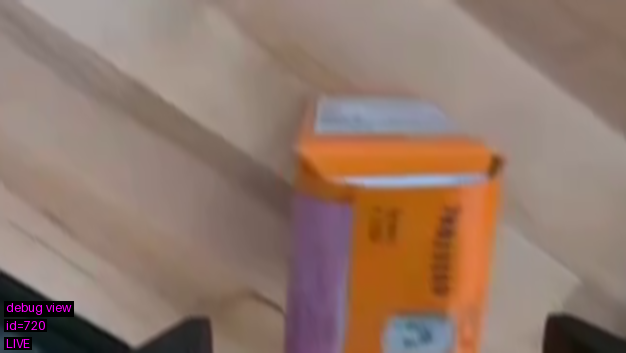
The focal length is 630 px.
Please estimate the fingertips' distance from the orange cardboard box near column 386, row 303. ~1.7 cm
